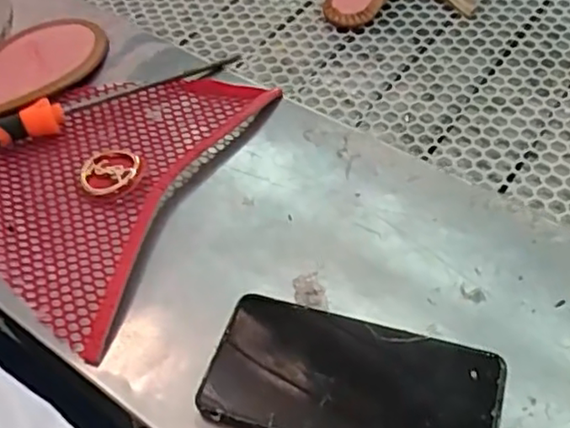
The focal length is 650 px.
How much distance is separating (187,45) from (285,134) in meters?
0.169

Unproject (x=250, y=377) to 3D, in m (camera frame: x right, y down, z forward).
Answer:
(-0.019, 0.093, 0.380)

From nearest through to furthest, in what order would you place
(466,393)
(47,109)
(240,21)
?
(466,393) → (47,109) → (240,21)

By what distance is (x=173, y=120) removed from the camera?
519 mm

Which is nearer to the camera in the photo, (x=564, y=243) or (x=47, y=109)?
(x=564, y=243)

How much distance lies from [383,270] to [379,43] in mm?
255

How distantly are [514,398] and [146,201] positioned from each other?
0.268m

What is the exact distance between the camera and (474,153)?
1.622 feet

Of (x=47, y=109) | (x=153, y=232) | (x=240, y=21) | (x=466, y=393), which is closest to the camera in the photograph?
(x=466, y=393)

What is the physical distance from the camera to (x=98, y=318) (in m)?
0.418

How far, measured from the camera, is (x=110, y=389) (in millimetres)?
394

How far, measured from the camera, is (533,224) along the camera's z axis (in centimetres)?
41.9

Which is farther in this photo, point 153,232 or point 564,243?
point 153,232

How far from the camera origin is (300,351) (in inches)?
15.14

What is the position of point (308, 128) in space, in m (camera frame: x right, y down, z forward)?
(0.018, -0.065, 0.487)

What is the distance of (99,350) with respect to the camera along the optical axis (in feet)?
1.324

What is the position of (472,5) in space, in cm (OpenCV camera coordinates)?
(17.9, -19.9, 59.8)

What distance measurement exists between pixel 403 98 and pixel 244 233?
0.195m

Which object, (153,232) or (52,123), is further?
(52,123)

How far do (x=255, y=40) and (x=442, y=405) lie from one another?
14.88 inches

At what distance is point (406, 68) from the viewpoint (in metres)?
0.562

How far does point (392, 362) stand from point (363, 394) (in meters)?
0.025

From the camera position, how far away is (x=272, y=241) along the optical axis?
1.442 ft
